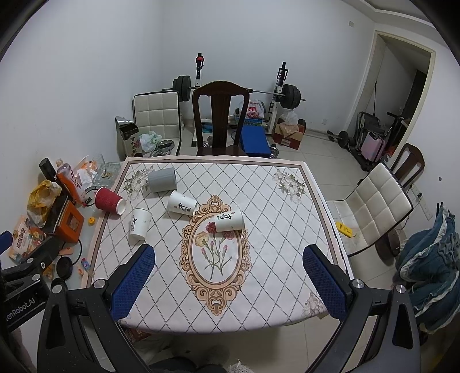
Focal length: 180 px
Would the red cup at (109, 201) be on the left or right hand side of a person facing the camera head-on?
right
In a mirrored copy of the camera image, which side of the white paper cup at (179, 203) would the red cup at (109, 201) appear on: left or right?
right
